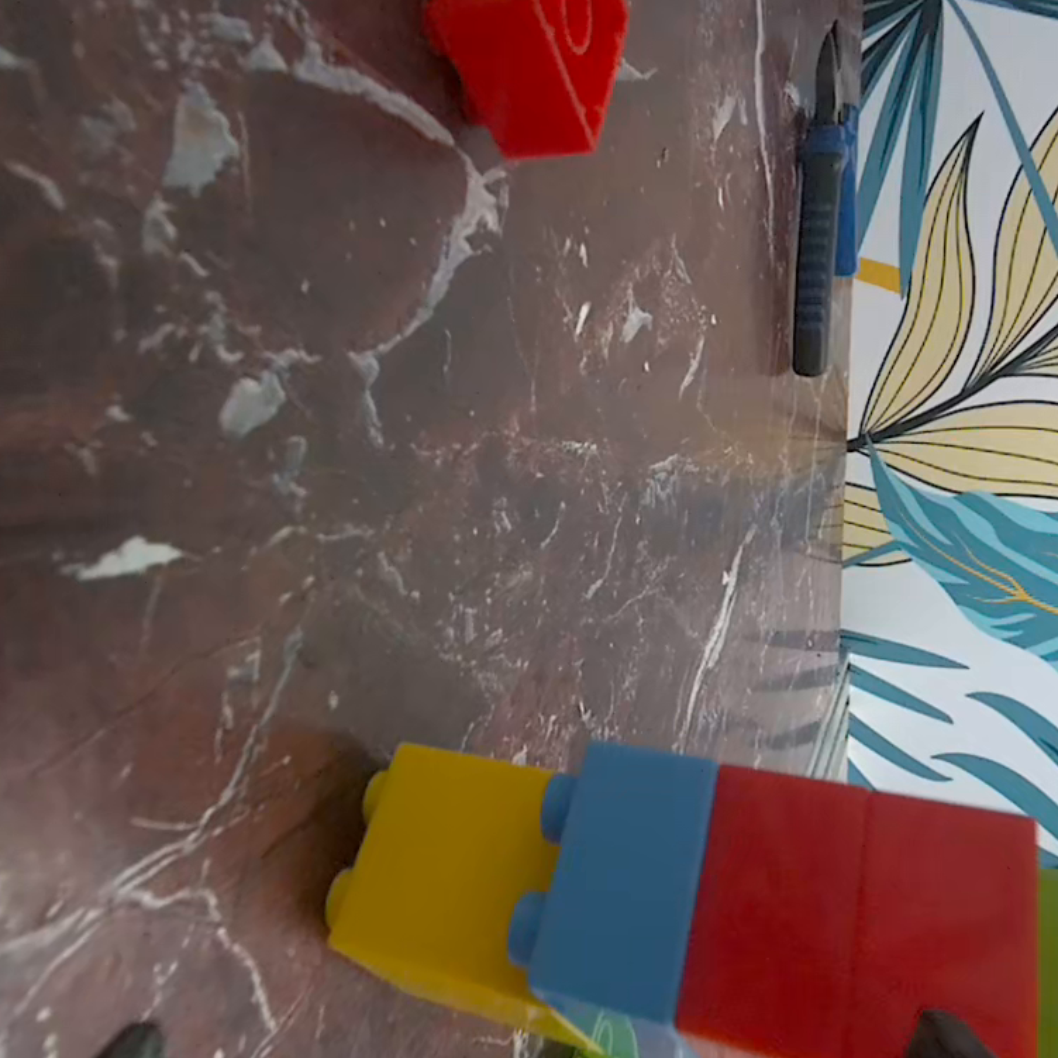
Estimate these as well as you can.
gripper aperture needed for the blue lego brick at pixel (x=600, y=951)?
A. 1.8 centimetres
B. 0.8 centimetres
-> A
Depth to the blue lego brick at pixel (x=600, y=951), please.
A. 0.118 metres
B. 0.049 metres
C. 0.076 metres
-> A
